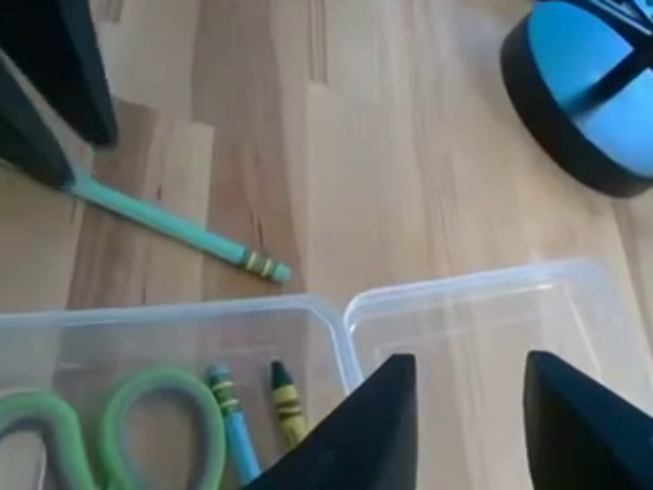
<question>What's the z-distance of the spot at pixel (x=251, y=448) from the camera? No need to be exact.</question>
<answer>215 millimetres</answer>
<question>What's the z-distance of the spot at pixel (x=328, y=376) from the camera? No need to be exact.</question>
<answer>248 millimetres</answer>
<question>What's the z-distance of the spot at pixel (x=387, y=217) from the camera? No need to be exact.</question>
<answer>303 millimetres</answer>
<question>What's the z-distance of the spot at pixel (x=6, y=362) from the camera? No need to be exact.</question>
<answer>202 millimetres</answer>
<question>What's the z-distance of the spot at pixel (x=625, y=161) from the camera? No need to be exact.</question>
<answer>384 millimetres</answer>
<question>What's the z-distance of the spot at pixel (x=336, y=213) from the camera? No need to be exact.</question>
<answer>289 millimetres</answer>
